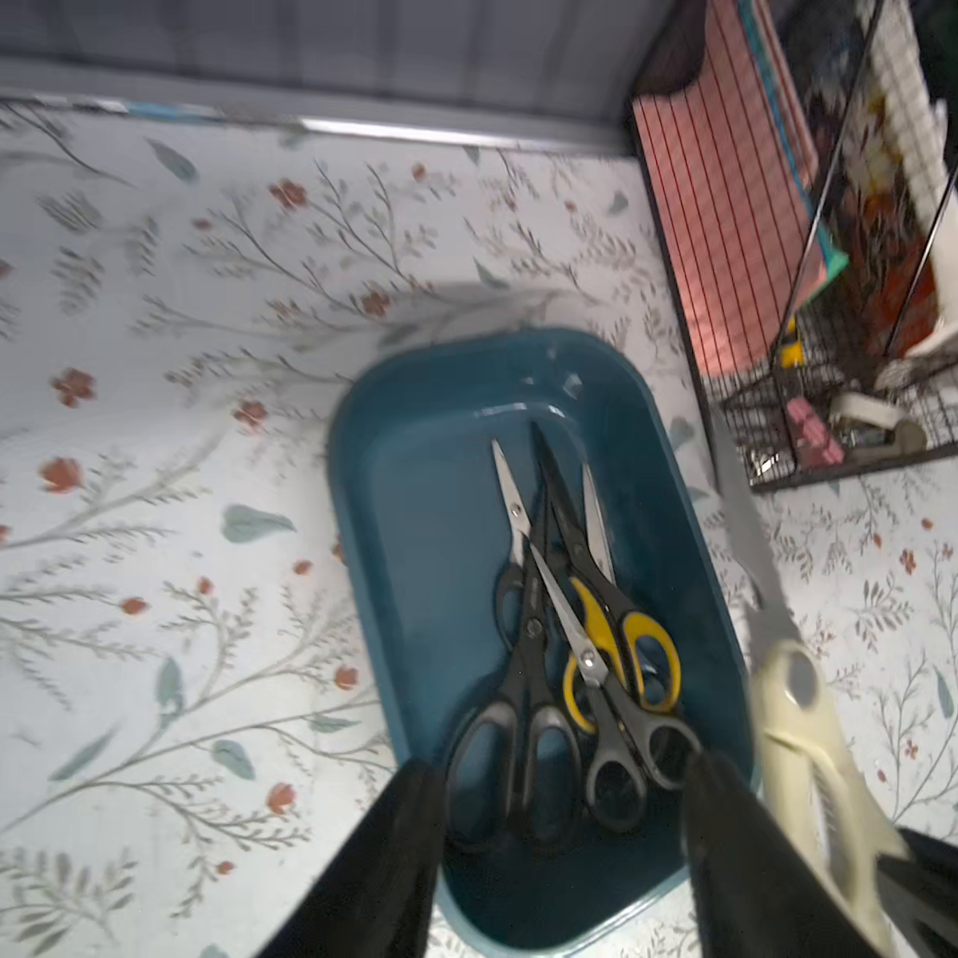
L/R offset from the jaws to the cream shears at (799,730): 6.4 centimetres right
remaining end effector advance to the cream shears at (799,730): 3.6 centimetres
